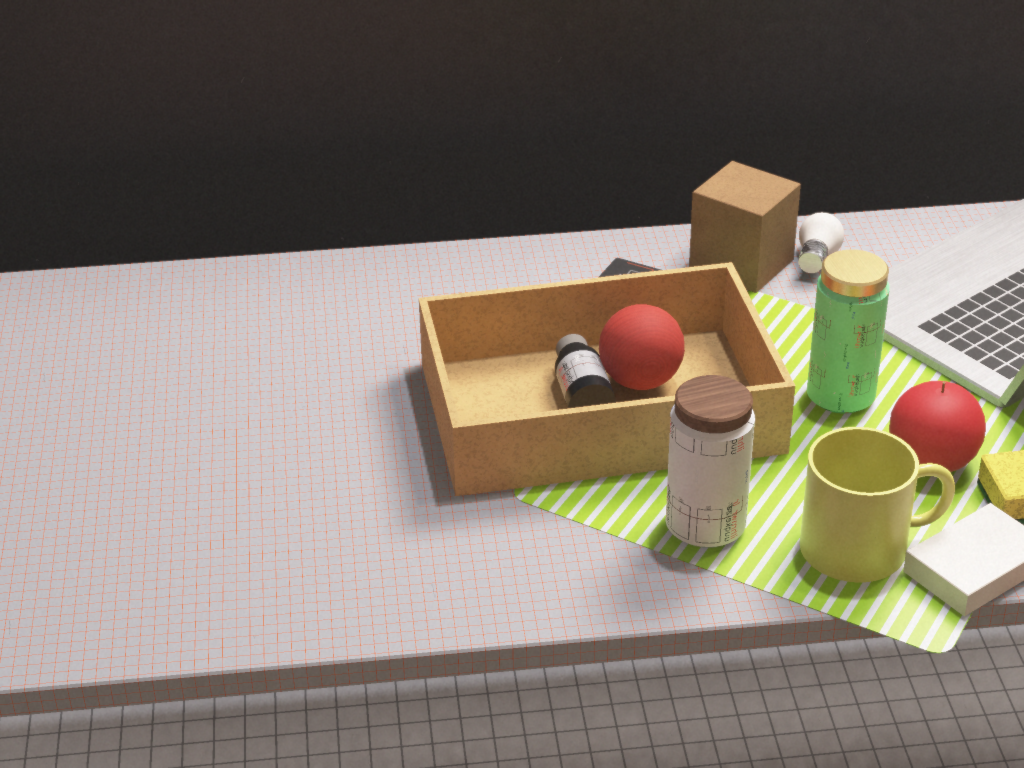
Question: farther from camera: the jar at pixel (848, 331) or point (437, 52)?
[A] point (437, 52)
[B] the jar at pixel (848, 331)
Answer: A

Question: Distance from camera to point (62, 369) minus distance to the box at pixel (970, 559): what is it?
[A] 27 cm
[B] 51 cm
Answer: A

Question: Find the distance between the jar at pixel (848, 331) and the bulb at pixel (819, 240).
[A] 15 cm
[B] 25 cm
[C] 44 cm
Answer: B

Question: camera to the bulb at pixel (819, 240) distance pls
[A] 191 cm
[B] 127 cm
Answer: A

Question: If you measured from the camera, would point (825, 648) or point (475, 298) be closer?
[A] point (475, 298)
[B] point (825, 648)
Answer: A

